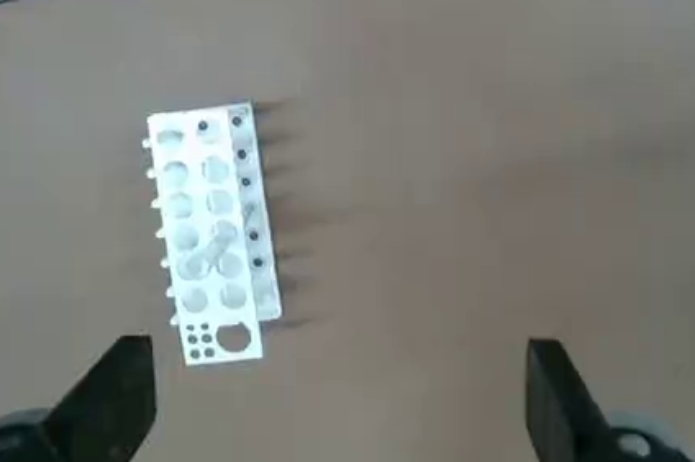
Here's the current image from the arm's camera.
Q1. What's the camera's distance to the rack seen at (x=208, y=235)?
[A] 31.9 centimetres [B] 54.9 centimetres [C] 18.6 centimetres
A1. B

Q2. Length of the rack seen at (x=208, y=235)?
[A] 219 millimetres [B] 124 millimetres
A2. A

